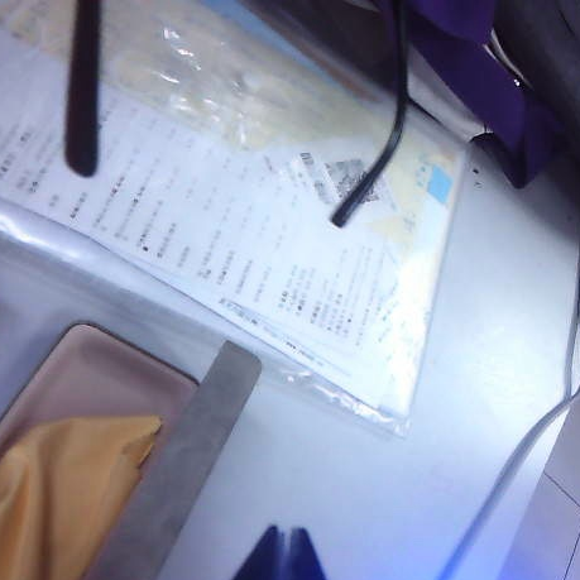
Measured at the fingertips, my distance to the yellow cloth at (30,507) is 17 centimetres.
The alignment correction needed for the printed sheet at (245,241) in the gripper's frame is 4 centimetres to the left and 4 centimetres down.
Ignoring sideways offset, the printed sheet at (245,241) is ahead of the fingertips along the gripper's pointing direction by 21 centimetres.
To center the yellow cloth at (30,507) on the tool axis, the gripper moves 11 centimetres to the left and 10 centimetres down.
